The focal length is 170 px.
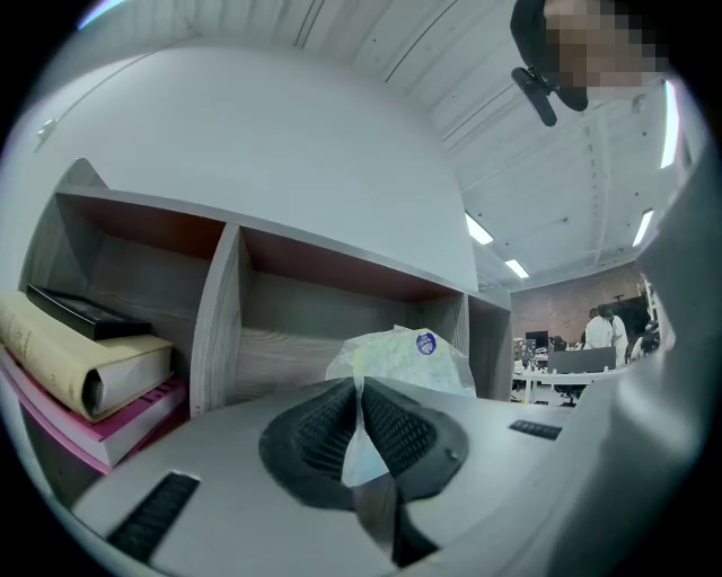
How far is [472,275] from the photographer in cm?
55.3

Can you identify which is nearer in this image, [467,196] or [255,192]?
[255,192]

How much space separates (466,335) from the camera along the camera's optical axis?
232 mm

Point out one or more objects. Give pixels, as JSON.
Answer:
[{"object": "pack", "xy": [397, 358]}]

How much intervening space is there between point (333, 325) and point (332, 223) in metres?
0.192

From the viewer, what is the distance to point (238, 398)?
0.185 metres

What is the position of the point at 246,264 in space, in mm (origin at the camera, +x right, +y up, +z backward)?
(-135, 29, -176)

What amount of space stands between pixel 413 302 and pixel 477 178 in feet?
6.675

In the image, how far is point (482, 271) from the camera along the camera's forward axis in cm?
371.9

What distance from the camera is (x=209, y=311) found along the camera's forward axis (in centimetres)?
9.8

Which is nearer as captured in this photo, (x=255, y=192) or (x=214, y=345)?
(x=214, y=345)

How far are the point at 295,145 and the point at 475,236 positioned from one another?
242.7cm

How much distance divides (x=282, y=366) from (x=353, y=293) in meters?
0.168

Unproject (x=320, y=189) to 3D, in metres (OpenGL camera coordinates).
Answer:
(-0.084, 0.206, -0.320)

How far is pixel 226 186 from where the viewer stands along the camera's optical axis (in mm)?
229

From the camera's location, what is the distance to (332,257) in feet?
0.563

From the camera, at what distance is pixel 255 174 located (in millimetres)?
260

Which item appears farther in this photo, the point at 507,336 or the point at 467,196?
the point at 467,196
